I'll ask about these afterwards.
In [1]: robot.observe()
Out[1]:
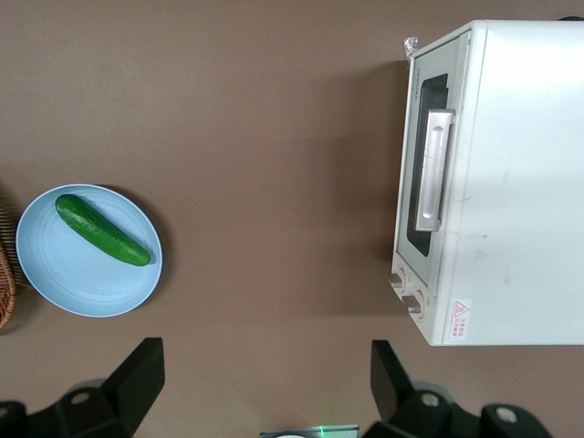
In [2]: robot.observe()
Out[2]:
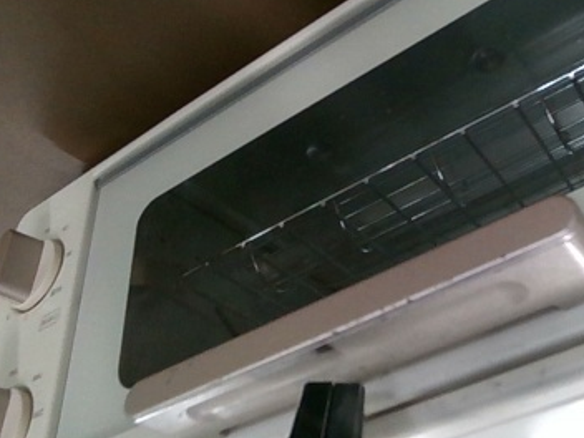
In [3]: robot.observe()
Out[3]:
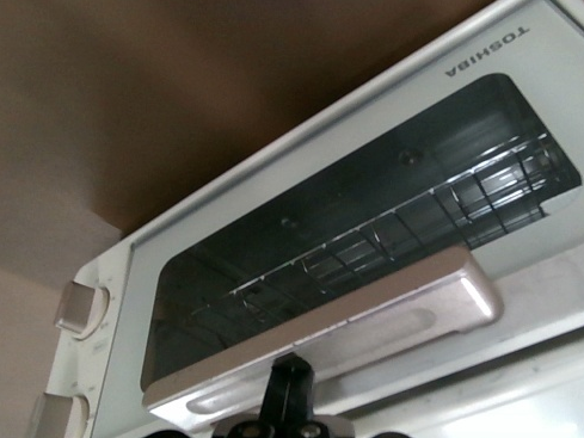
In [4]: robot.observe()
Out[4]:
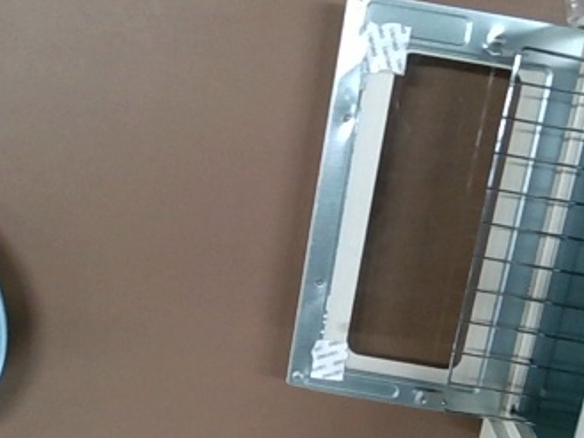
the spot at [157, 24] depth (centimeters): 52
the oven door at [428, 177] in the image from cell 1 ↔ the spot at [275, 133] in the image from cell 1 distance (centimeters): 26
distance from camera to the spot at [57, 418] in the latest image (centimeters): 57
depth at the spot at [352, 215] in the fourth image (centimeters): 50
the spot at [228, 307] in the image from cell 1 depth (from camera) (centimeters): 62
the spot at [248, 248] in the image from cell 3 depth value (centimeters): 25
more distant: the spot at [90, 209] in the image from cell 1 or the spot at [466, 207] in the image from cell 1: spot at [90, 209] in the image from cell 1
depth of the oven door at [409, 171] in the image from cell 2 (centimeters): 20
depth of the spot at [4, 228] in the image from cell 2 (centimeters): 42
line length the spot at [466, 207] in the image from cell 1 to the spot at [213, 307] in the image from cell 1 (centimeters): 44
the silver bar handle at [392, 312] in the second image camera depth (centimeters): 14
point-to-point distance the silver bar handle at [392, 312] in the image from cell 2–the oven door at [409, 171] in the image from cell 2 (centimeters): 7
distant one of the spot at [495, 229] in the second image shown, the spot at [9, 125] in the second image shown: spot at [9, 125] in the second image shown
